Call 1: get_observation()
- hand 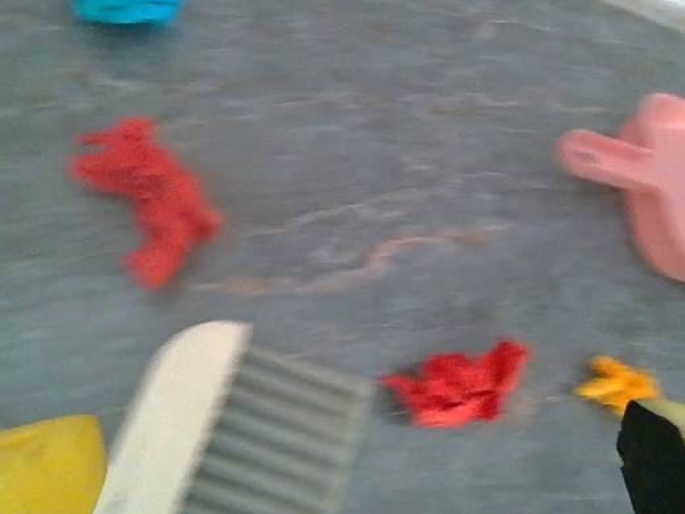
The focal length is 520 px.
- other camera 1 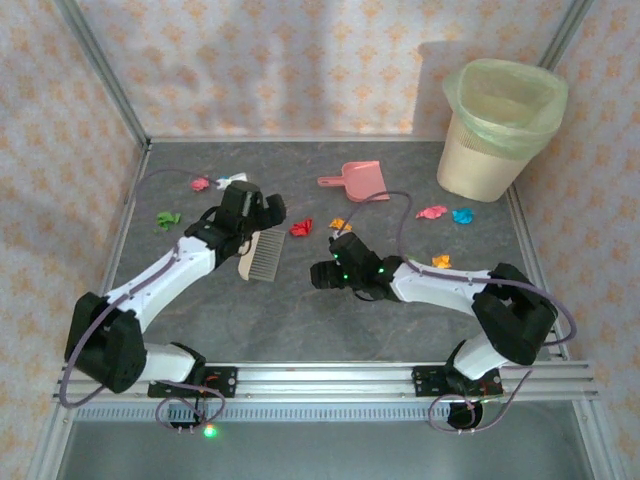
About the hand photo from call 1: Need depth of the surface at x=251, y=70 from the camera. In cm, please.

30 cm

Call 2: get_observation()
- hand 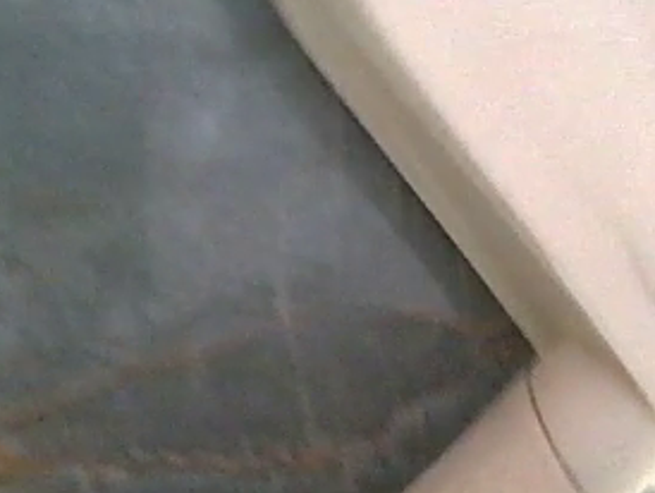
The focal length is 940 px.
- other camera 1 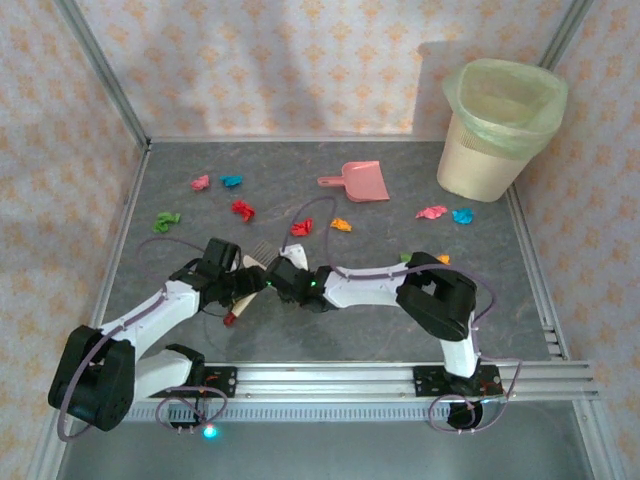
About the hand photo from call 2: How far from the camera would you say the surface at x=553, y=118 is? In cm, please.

9 cm

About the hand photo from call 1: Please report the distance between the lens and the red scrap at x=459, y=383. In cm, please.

25 cm

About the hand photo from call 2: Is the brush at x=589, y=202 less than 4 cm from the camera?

no

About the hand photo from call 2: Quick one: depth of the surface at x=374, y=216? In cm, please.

11 cm

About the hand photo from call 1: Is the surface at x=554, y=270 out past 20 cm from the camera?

yes

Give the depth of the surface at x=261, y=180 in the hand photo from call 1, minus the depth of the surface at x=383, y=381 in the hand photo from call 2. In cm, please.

17 cm

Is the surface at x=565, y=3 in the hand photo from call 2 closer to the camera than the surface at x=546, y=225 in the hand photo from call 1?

yes

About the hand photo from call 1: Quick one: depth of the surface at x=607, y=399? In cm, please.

29 cm

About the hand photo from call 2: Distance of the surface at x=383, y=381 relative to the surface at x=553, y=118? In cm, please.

4 cm

